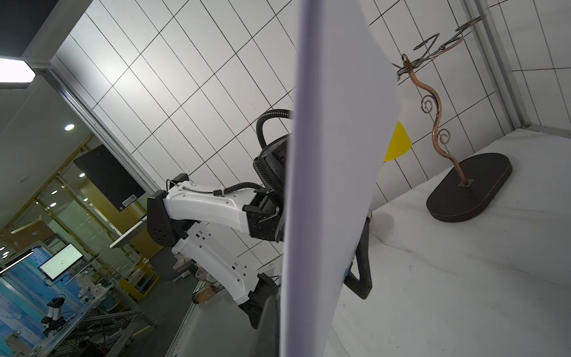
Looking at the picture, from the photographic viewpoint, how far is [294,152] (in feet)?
0.21

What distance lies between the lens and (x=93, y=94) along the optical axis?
68.9 centimetres

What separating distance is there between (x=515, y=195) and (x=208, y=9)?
0.82 m

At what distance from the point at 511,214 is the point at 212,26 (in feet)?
2.61

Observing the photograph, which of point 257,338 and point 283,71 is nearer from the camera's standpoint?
point 257,338

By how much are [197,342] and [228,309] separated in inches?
5.37

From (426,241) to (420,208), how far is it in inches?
4.39

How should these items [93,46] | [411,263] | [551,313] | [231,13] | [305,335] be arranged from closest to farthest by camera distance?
[305,335] → [551,313] → [411,263] → [231,13] → [93,46]

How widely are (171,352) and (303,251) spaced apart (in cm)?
101.3

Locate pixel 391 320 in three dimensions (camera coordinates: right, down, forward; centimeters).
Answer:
(20.0, 24.9, 43.6)

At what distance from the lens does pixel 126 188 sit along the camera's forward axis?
84.0 centimetres

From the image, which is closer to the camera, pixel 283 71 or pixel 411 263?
pixel 411 263

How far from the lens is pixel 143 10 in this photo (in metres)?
0.61

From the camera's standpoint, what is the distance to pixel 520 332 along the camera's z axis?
0.32m

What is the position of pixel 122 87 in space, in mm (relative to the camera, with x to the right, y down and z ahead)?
(-491, -255, 679)

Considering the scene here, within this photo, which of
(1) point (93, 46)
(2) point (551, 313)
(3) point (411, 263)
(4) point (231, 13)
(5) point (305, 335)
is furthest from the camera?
(1) point (93, 46)

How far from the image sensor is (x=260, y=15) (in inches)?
23.75

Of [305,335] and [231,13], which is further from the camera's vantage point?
[231,13]

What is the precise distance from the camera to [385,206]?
0.70m

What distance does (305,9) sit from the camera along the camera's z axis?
60mm

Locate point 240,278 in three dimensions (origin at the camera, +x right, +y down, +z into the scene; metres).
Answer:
(-0.097, 0.203, 0.497)

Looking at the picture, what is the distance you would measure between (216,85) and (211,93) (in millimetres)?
26

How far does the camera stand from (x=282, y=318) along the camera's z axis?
0.213 ft
